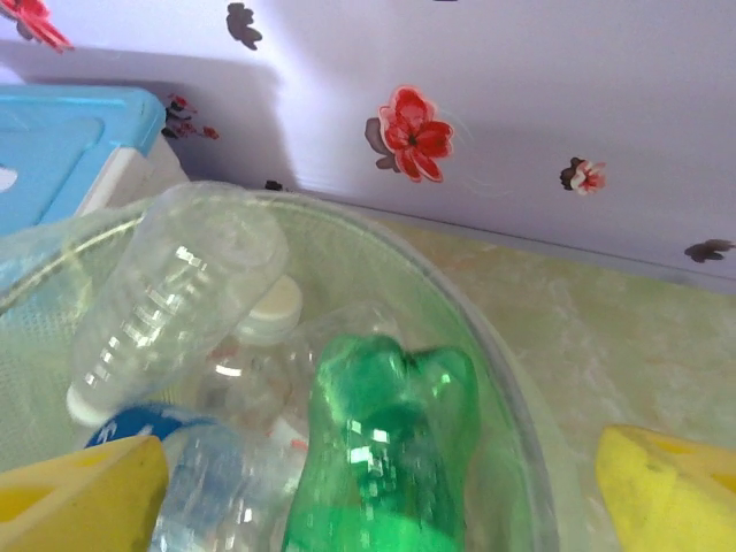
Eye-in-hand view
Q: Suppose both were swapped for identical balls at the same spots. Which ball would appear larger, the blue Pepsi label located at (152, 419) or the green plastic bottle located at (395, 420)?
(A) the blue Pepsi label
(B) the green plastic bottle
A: (B) the green plastic bottle
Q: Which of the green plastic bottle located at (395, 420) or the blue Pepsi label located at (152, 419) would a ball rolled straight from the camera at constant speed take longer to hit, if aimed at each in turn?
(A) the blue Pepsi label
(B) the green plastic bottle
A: (A) the blue Pepsi label
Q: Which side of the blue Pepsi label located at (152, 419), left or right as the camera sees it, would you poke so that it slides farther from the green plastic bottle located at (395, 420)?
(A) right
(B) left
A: (A) right
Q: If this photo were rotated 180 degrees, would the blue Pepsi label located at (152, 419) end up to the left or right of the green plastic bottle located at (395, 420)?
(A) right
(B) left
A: (A) right
